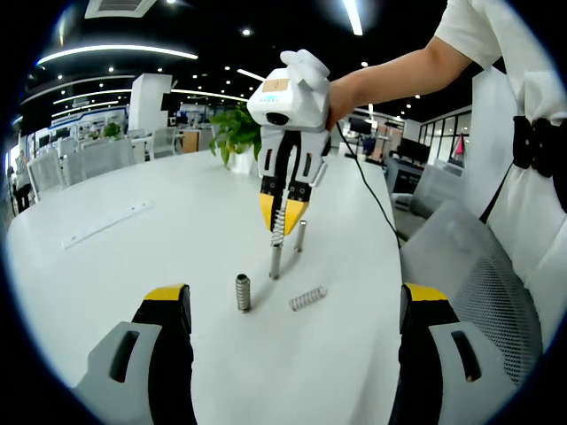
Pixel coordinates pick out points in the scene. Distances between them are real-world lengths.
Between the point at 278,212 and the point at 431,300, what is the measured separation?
0.624 ft

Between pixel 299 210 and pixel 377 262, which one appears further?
pixel 377 262

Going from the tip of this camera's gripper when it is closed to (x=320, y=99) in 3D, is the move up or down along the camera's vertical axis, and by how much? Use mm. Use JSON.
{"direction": "up", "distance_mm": 162}

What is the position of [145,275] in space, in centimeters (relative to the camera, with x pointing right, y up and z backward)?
(-21.7, -10.1, -20.3)

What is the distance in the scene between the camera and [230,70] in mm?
4353

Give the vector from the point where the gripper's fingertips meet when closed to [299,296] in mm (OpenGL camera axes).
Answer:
(7, -62, -120)

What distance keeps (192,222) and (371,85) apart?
1.341 ft

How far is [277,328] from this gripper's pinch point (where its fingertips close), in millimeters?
108

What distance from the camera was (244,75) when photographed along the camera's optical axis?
4.754 meters

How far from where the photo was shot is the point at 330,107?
20.2cm

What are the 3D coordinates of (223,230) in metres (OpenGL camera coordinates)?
(-0.134, -0.045, -0.353)

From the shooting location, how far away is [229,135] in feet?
2.134

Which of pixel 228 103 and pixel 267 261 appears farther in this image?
pixel 228 103

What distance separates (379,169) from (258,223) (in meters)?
1.321

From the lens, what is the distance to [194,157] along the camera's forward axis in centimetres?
96.3

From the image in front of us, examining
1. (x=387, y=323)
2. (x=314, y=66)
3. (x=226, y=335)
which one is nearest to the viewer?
(x=314, y=66)

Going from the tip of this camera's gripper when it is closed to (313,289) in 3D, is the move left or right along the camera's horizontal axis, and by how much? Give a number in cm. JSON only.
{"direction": "right", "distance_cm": 2.7}

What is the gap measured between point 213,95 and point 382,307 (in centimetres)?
720.3

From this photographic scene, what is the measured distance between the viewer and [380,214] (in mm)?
537

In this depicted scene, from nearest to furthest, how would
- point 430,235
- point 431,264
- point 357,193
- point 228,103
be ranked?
point 431,264, point 430,235, point 357,193, point 228,103

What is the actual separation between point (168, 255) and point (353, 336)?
0.300 meters

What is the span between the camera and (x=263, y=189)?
227 millimetres

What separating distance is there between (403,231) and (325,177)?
0.763 meters

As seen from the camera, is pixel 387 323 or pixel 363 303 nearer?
pixel 387 323

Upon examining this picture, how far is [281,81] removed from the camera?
0.138 meters

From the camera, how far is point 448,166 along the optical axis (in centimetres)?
143.3

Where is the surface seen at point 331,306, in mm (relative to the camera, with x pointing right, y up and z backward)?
(54, -132, -222)
